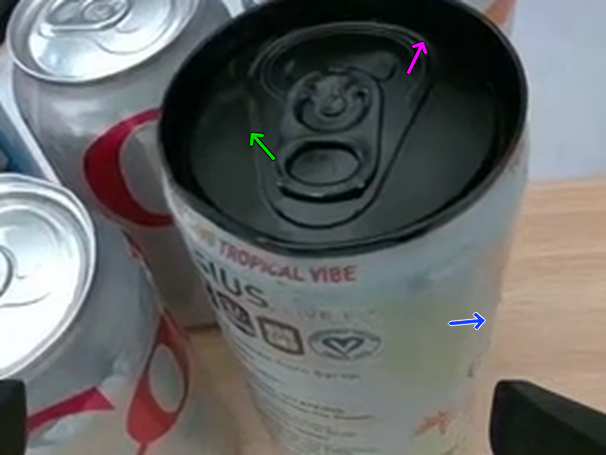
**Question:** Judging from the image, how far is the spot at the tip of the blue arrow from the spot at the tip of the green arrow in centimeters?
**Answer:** 5.1 centimeters

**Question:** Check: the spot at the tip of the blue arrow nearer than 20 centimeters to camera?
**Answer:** Yes

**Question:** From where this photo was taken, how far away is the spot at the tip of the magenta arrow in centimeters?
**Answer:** 11.8 centimeters

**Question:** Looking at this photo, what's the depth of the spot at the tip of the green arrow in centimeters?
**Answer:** 11.3 centimeters

